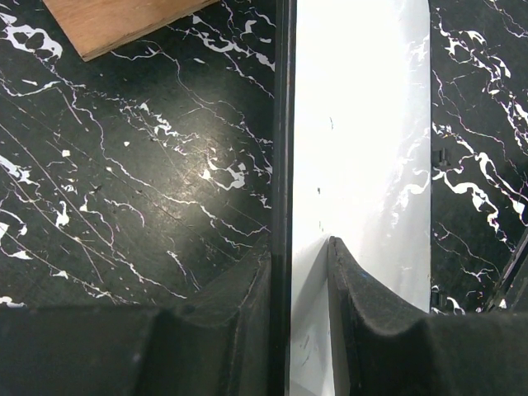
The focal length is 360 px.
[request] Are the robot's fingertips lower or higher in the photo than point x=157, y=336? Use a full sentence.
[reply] The robot's fingertips are higher in the photo.
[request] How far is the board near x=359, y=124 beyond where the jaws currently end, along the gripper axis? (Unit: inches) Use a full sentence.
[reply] Along the tool axis, the board near x=359, y=124 sits beyond the tool tip by 2.2 in.
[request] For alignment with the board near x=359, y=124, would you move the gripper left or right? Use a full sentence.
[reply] With the gripper as reference, the board near x=359, y=124 sits to the right.
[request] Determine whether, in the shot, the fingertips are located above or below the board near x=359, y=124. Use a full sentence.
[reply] The fingertips appear below the board near x=359, y=124 in the shot.
